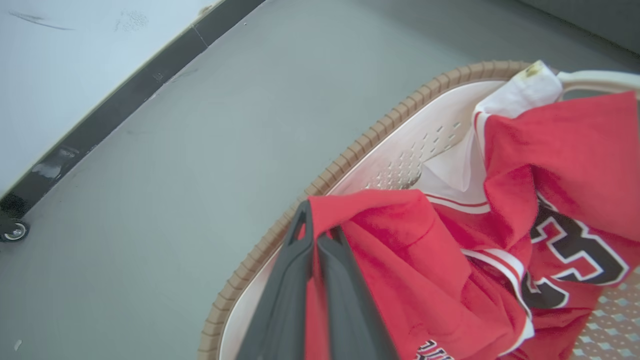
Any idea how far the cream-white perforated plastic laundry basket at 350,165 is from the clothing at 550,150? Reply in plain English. It's about 4.2 inches.
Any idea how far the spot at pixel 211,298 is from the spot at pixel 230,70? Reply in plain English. It's about 14.7 inches.
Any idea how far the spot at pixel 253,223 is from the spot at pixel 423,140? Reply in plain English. It's about 9.2 inches.
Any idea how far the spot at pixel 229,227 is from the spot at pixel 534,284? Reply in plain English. It's about 13.0 inches.
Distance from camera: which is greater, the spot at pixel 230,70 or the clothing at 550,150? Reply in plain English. Looks like the spot at pixel 230,70.
